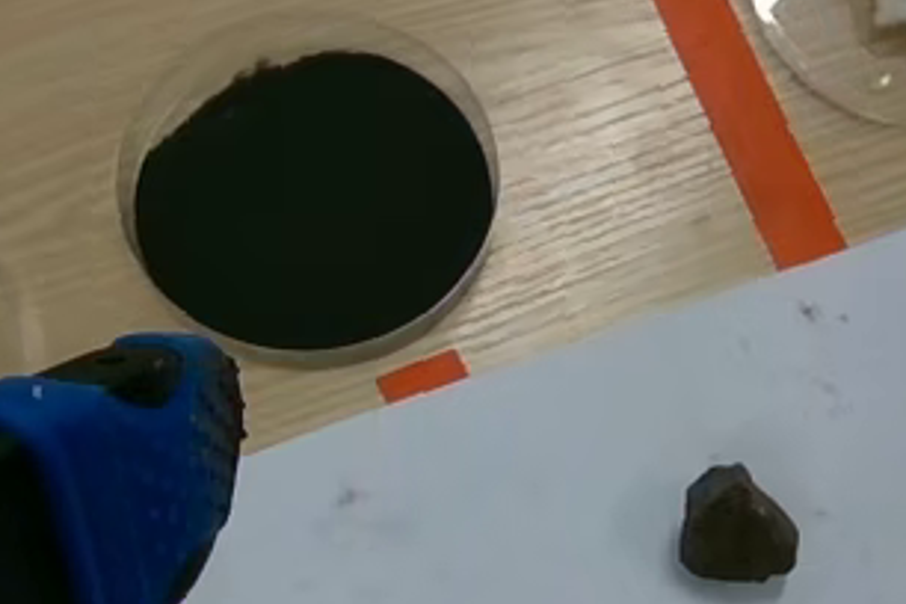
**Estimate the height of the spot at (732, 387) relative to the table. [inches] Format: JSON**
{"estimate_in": 0.0}

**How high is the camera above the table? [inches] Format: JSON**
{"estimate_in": 10.3}

